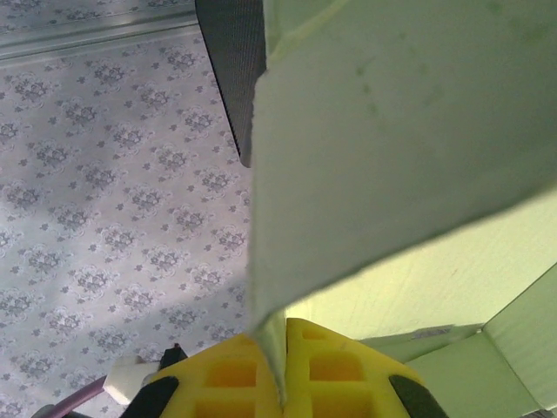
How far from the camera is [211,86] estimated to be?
2.097 ft

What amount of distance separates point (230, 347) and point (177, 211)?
0.586m

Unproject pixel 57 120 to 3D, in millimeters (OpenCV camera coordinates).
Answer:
(-387, -155, 587)

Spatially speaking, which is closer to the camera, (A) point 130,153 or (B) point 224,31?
(B) point 224,31

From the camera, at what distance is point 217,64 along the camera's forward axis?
1.132 ft

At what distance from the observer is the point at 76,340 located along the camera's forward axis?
602mm

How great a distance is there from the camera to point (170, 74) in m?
0.624

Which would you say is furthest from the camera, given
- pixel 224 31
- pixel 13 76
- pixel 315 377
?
pixel 13 76

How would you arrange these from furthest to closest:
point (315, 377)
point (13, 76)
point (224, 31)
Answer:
point (13, 76), point (224, 31), point (315, 377)

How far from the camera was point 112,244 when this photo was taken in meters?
0.611

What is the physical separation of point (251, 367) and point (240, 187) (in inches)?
23.30

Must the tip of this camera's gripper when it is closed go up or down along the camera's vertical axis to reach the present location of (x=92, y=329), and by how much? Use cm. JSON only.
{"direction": "down", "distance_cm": 18.1}

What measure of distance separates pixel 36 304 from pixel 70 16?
0.487 meters

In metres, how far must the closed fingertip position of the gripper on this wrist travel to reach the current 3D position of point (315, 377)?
0.023

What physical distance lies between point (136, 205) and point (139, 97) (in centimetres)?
19.6

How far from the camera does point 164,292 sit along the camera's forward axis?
631mm

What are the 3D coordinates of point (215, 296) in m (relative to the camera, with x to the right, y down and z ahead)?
(-0.123, 0.166, 0.649)

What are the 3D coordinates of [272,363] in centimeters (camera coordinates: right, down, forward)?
(-0.1, 3.0, 6.6)

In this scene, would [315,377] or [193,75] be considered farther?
[193,75]

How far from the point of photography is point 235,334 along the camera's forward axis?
25.91 inches

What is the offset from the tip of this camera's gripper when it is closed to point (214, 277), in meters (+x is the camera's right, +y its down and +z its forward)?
(-0.125, 0.094, 0.555)

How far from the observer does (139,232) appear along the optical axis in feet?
2.034

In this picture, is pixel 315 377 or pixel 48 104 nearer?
pixel 315 377

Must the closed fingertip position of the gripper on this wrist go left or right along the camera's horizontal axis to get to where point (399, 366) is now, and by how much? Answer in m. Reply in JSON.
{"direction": "right", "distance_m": 0.023}

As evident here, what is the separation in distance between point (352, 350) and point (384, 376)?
11mm

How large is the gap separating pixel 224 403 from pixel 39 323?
0.691m

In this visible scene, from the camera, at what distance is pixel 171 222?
0.631m
